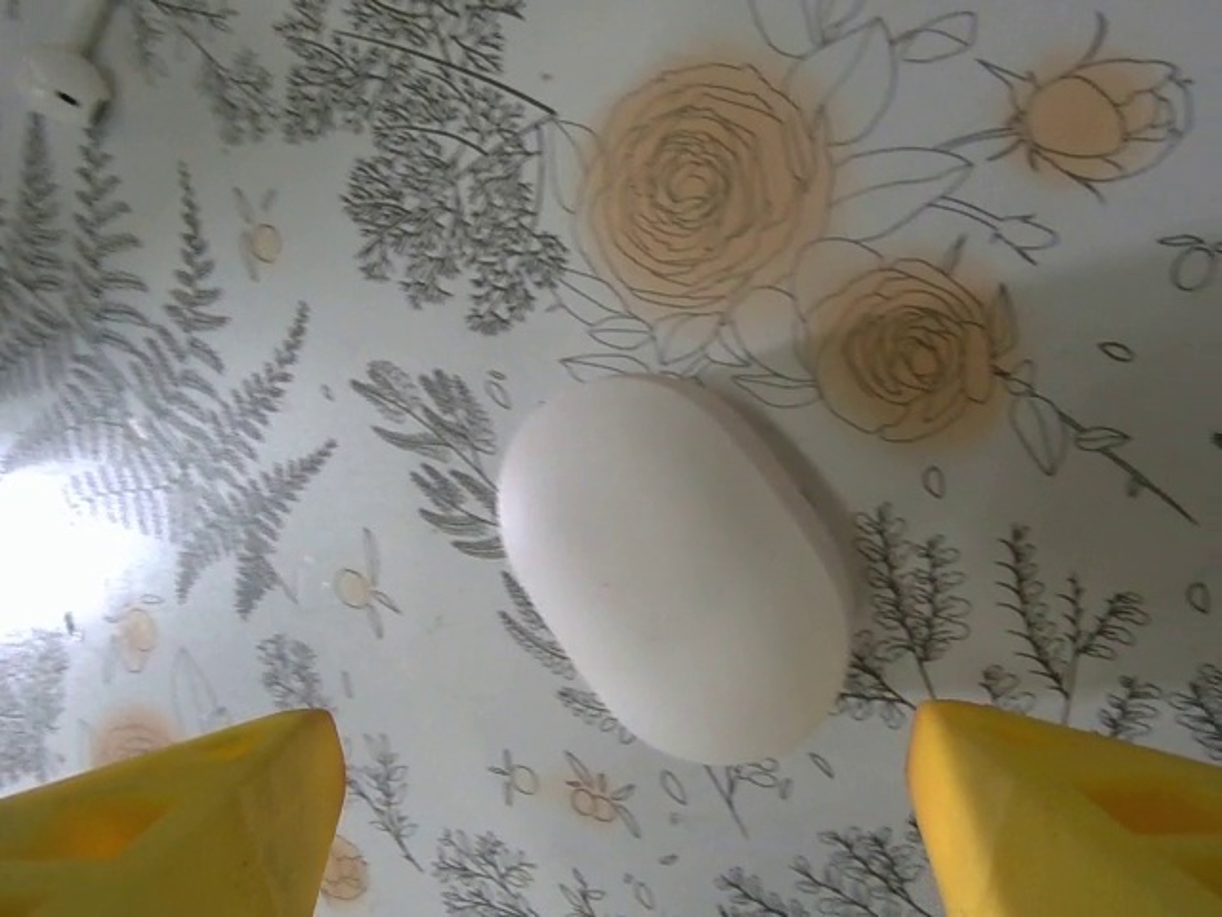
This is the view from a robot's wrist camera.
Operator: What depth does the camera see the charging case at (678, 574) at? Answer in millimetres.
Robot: 113mm
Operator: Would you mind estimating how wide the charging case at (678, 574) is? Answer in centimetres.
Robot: 6.4cm
